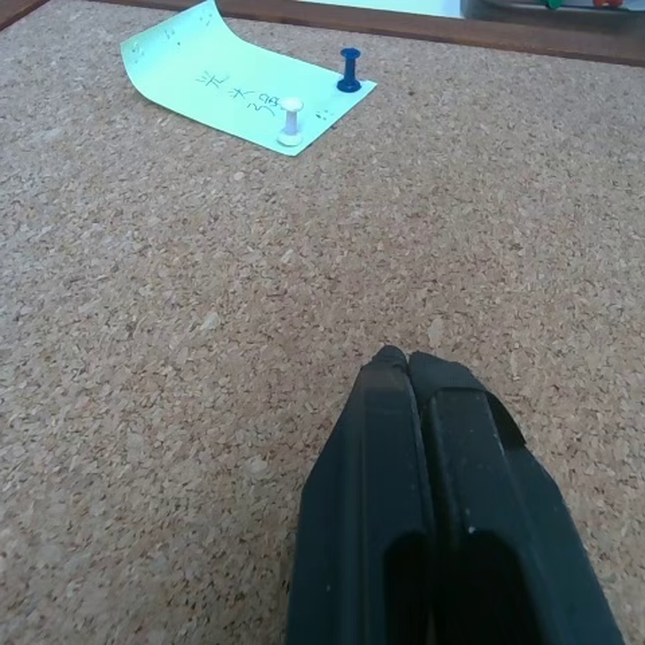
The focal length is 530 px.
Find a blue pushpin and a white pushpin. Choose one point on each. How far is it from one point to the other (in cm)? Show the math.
Blue pushpin: pixel (350, 83), depth ~ 17.7 cm
White pushpin: pixel (289, 137), depth ~ 15.7 cm
Offset in the image plane ~ 3.1 cm
Depth offset = 17.7 - 15.7 = 2.0 cm
Total distance = sqrt(offset in the image plane**2 + depth offset**2) = sqrt(3.1**2 + 2.0**2) = 3.7 cm
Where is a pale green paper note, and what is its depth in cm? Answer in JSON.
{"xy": [188, 63], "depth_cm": 18.6}
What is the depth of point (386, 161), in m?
0.152
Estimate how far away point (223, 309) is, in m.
0.117
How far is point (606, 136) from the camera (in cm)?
16.3
